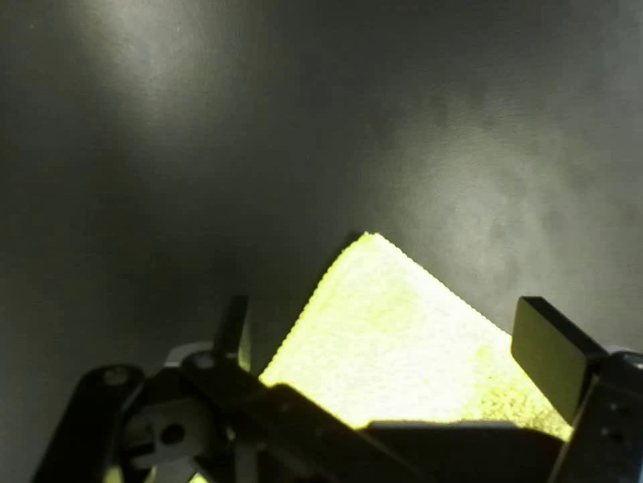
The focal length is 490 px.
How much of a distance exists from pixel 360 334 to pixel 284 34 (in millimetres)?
122

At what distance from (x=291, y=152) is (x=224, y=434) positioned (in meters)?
0.120

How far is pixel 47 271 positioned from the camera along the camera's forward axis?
0.173 m

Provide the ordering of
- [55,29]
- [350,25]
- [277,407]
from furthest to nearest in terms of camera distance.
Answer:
1. [350,25]
2. [55,29]
3. [277,407]

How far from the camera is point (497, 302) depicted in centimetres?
21.7

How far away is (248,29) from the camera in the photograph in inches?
7.32

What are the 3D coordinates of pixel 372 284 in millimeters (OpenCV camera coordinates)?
(20, 17, 203)

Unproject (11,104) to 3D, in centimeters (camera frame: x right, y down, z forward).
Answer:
(-10.9, -4.8, 16.7)

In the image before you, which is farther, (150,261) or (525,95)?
(525,95)

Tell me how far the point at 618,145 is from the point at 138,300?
0.215 m

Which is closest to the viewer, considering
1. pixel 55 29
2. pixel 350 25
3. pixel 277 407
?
pixel 277 407

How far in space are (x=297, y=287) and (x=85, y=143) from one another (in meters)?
0.096

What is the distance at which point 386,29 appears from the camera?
20.0cm

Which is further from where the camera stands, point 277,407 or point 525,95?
point 525,95

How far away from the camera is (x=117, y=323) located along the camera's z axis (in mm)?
180

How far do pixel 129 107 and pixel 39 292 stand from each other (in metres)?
0.075

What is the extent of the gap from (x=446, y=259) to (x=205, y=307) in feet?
0.334

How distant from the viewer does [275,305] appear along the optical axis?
7.66 inches

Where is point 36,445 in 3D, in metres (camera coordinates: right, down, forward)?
(-0.105, 0.075, 0.175)

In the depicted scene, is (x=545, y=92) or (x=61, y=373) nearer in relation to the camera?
(x=61, y=373)

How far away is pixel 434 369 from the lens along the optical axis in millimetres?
210

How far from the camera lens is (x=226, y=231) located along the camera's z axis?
0.618 ft

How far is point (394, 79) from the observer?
202mm
